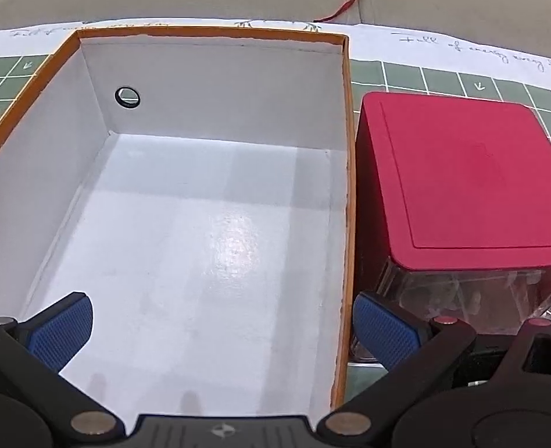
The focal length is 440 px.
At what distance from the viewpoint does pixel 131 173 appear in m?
0.343

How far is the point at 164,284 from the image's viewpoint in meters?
0.286

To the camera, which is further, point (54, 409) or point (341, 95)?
point (341, 95)

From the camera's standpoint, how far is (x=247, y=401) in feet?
0.799

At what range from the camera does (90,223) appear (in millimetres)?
312

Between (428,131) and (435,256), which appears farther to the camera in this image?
(428,131)

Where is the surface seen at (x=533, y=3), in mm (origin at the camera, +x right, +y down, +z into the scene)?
(465, -367, 589)

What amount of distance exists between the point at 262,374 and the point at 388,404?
198 mm

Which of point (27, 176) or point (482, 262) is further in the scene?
point (27, 176)

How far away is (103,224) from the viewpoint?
312 millimetres

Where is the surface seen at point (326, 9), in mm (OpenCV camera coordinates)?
(79, -299, 558)

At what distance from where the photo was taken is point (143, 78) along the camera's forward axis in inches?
12.50

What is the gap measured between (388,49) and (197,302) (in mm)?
369

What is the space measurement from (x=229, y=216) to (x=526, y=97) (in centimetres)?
37.0

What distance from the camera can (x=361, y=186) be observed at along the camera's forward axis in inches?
8.92

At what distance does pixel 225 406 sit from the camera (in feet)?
0.791

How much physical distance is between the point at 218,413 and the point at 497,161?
208mm

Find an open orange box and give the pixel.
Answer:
(347, 176)
